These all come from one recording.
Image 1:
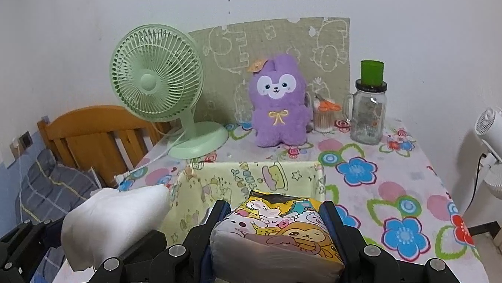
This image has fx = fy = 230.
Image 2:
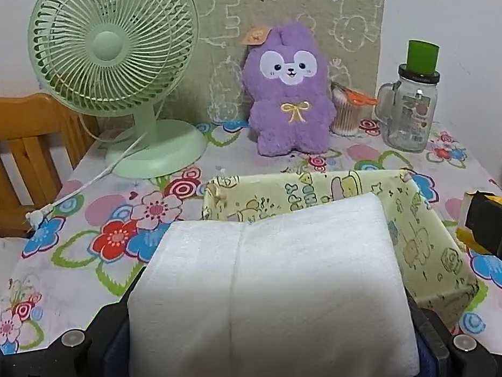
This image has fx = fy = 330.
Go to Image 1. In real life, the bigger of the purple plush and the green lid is the purple plush.
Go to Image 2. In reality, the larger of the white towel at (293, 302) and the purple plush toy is the purple plush toy.
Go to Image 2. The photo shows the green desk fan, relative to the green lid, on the left.
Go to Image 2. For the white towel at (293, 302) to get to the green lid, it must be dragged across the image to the right.
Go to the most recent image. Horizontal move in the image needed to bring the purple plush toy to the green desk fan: left.
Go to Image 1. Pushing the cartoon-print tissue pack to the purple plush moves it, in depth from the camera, farther
